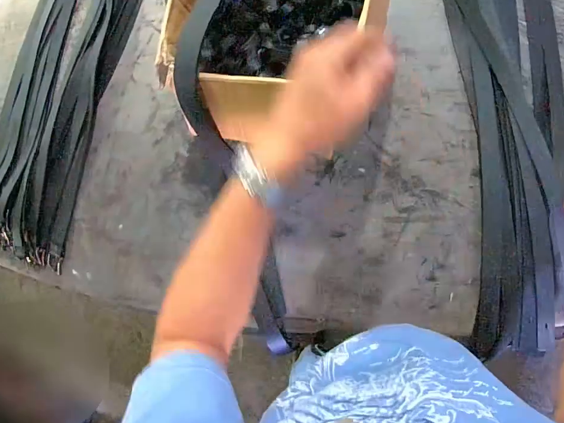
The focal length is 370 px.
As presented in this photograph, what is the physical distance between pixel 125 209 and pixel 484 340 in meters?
0.717

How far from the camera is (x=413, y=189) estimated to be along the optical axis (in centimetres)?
58.5

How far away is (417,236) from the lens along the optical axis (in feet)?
1.898

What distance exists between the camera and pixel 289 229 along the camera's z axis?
2.019 feet

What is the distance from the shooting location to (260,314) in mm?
610

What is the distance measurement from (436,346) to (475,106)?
0.410 m

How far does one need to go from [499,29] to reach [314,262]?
0.560m

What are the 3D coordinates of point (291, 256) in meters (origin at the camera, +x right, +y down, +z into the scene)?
(0.015, 0.075, 0.613)

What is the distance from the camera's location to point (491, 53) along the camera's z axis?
55.3cm

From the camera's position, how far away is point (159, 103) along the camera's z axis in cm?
69.8

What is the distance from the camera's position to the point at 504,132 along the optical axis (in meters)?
0.537

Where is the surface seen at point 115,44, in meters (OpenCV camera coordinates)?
(-0.387, -0.367, 0.715)

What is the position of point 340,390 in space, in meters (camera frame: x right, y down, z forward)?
(0.054, 0.178, 0.330)

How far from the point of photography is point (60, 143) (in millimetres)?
707

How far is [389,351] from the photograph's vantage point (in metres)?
0.405
